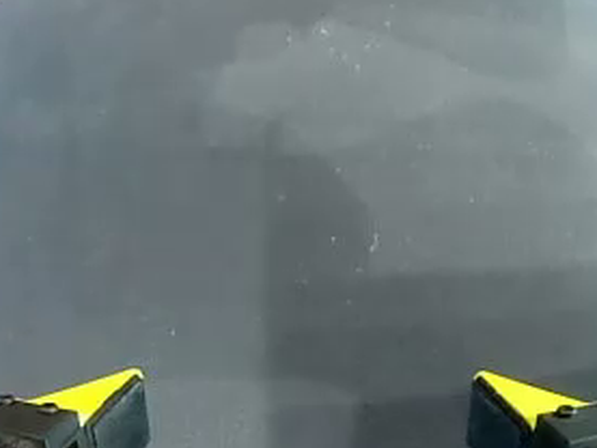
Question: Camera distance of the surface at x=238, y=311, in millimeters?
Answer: 249 millimeters

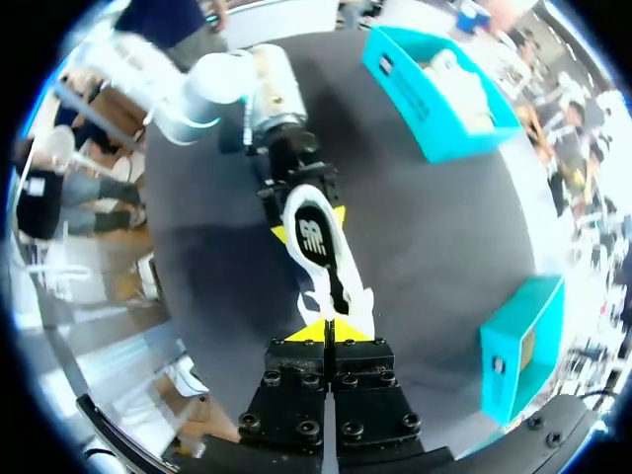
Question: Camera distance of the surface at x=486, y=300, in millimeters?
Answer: 396 millimeters

